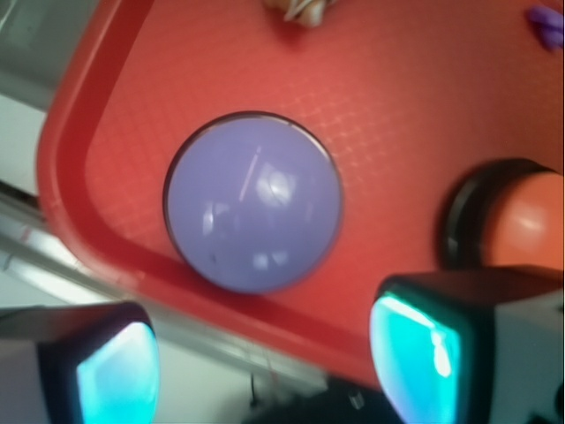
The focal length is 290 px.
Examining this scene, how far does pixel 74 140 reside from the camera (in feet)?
0.440

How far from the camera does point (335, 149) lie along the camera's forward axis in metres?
0.151

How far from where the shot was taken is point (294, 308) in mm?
156

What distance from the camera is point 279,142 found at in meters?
0.114

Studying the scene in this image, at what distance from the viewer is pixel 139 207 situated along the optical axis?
147mm

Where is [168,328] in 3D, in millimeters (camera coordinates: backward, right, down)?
(-148, -52, 58)

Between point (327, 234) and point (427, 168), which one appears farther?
point (427, 168)

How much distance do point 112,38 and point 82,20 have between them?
0.033 metres

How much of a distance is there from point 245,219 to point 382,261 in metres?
0.086

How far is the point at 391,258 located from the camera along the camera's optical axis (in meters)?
0.157

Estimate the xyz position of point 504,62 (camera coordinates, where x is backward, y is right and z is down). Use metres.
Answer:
(-0.154, 0.138, -0.090)

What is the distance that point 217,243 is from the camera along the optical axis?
0.378ft

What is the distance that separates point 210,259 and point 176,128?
2.82 inches

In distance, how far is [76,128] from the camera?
133 millimetres

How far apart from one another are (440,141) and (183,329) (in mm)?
169

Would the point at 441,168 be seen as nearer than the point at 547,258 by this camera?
No

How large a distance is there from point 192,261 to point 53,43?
0.459 ft

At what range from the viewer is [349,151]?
0.151 m

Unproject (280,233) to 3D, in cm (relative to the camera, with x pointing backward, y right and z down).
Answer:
(-11.5, 0.5, 0.7)

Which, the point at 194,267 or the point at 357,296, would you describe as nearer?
the point at 194,267

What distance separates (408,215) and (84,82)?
0.571 feet
